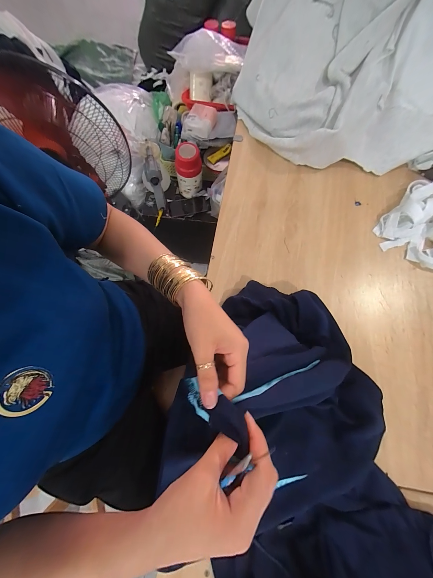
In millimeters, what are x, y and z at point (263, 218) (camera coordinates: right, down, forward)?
(107, -160, 485)

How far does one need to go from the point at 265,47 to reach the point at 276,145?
227 mm

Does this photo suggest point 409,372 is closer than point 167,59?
Yes

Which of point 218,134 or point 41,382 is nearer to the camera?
point 41,382

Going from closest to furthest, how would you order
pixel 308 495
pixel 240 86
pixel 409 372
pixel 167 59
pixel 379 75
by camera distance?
1. pixel 308 495
2. pixel 409 372
3. pixel 379 75
4. pixel 240 86
5. pixel 167 59

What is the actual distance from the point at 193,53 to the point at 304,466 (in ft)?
4.203

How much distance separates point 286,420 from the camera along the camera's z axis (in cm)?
33.3

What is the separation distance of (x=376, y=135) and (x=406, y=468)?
2.210ft

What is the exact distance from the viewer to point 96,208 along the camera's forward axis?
0.913 ft

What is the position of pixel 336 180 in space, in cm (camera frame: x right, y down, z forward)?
(29.0, -26.2, 51.6)

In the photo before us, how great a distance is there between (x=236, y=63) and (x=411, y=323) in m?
1.028

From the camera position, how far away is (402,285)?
452 mm

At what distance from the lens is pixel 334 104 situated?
1.527 feet

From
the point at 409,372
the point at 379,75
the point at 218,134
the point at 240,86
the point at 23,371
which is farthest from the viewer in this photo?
the point at 218,134

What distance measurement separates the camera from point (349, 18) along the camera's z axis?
0.473 metres

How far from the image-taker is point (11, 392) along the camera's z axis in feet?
0.546

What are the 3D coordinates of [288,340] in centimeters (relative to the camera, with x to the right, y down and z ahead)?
(11.1, 8.0, 33.1)

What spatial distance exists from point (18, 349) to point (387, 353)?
1.786ft

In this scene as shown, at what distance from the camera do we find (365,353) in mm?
406

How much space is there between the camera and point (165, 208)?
90.0 centimetres

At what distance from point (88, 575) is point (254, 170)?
665 mm

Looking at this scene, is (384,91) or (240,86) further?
(240,86)

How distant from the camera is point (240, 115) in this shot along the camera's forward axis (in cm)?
59.0
